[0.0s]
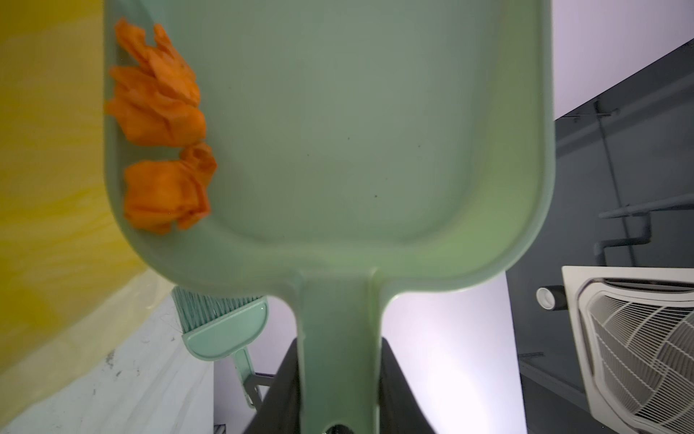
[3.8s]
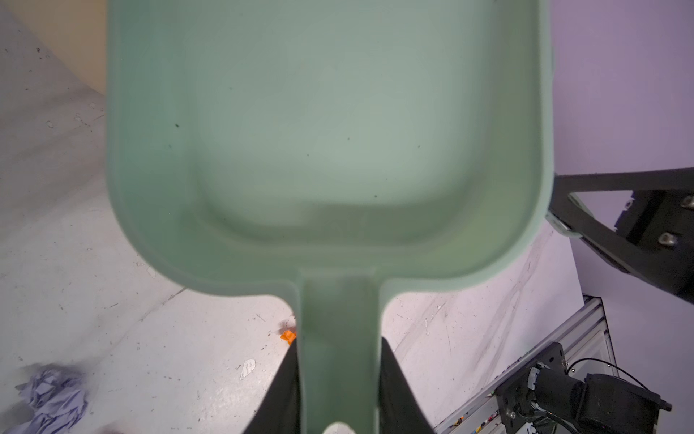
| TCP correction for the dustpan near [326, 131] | 0cm left and 7cm up |
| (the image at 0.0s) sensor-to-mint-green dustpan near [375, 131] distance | 10cm |
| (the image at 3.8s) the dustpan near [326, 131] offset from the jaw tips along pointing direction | 3cm |
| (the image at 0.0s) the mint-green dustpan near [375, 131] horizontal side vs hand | right |
